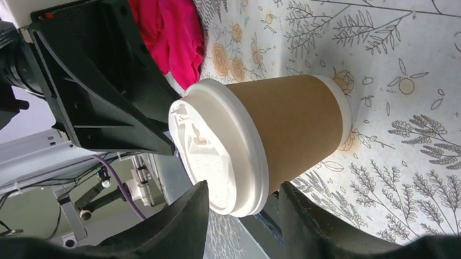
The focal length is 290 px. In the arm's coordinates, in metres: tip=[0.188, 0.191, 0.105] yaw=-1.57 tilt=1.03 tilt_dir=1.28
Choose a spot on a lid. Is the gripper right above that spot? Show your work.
Lid: pixel (214, 132)
Going straight down, the gripper lands at: (254, 179)
Gap right in the image ≈ -0.022 m
Gap up in the image ≈ 0.022 m
Image right, in the arm's axes = (cos(yaw), sin(yaw)) = (cos(-1.57), sin(-1.57)) = (0.001, -1.000)
Image up, in the arm's axes = (-sin(yaw), cos(yaw)) = (1.000, 0.001)
Move = gap right * image right + gap up * image up = -0.022 * (0.001, -1.000) + 0.022 * (1.000, 0.001) = (0.022, 0.022) m
Goal = tip + move = (0.188, 0.191) + (0.022, 0.022) = (0.210, 0.213) m
Distance to move = sqrt(0.022^2 + 0.022^2) = 0.031 m
Lined up (within 0.02 m)? 0.031 >= 0.02, so no
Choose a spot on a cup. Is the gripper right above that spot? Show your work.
Cup: pixel (257, 129)
Going straight down, the gripper lands at: (254, 179)
Gap right in the image ≈ -0.015 m
Gap up in the image ≈ 0.020 m
Image right, in the arm's axes = (cos(yaw), sin(yaw)) = (cos(-1.57), sin(-1.57)) = (0.001, -1.000)
Image up, in the arm's axes = (-sin(yaw), cos(yaw)) = (1.000, 0.001)
Move = gap right * image right + gap up * image up = -0.015 * (0.001, -1.000) + 0.020 * (1.000, 0.001) = (0.020, 0.015) m
Goal = tip + move = (0.188, 0.191) + (0.020, 0.015) = (0.208, 0.206) m
Distance to move = sqrt(0.020^2 + 0.015^2) = 0.025 m
Lined up (within 0.02 m)? 0.025 >= 0.02, so no
